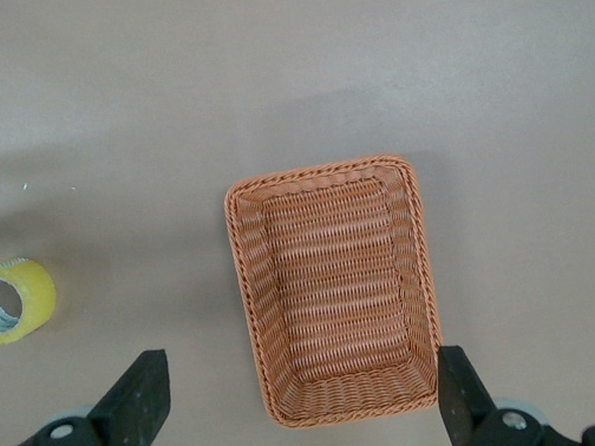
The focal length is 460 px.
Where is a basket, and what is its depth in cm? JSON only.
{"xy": [327, 240], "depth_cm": 63.1}
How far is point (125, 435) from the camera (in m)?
0.118
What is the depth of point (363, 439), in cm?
66.2
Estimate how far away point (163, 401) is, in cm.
14.5
